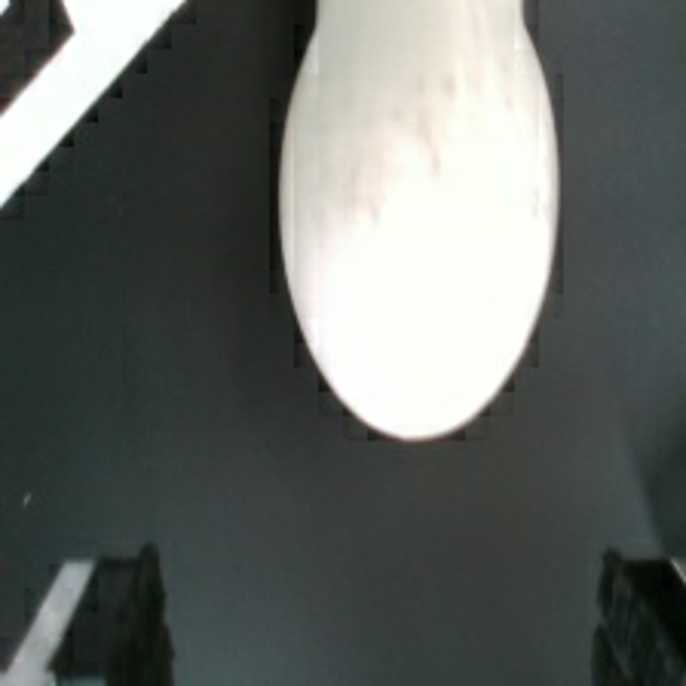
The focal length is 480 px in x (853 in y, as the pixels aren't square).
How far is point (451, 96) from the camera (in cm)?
8.2
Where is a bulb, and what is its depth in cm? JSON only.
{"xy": [421, 154], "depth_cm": 8.2}
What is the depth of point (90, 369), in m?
0.14
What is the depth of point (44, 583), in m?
0.14
